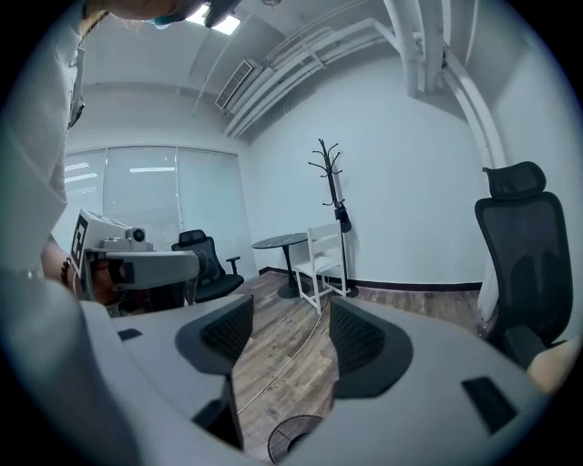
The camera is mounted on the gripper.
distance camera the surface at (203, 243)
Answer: 1.52 metres.
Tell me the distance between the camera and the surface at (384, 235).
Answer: 1.26 metres.
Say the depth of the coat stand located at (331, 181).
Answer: 1.37 metres.
